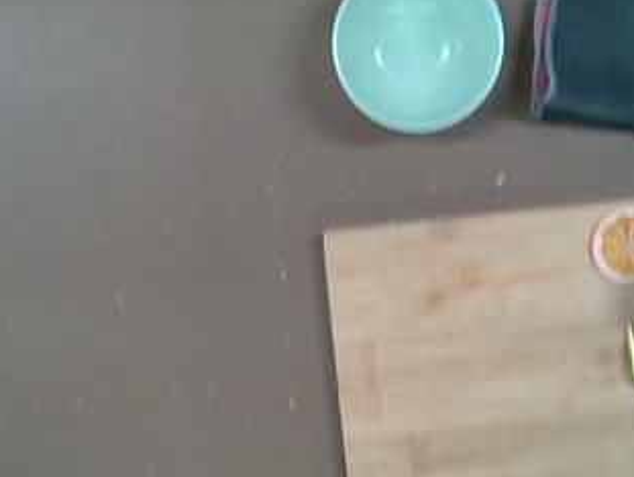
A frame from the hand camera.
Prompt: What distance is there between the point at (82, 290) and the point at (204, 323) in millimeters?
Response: Estimated: 100 millimeters.

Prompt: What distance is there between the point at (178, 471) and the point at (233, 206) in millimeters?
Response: Estimated: 223 millimeters.

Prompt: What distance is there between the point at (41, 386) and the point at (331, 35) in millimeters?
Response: Estimated: 361 millimeters.

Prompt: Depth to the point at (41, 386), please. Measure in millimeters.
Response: Estimated at 637 millimeters.

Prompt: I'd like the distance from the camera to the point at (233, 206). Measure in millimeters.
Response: It's 618 millimeters away.

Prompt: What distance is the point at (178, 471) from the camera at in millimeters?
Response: Looks like 645 millimeters.

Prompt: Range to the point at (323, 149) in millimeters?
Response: It's about 612 millimeters away.

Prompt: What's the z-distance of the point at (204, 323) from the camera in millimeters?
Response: The depth is 629 millimeters.

